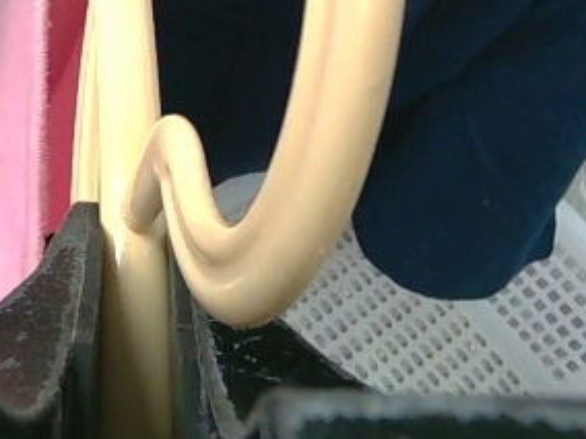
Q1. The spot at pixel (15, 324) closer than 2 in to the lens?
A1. no

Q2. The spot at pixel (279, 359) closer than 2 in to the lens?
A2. no

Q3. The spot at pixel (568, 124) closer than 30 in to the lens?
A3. yes

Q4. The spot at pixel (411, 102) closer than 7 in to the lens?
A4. no

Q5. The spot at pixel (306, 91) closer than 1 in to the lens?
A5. no

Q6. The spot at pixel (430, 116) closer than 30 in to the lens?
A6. yes

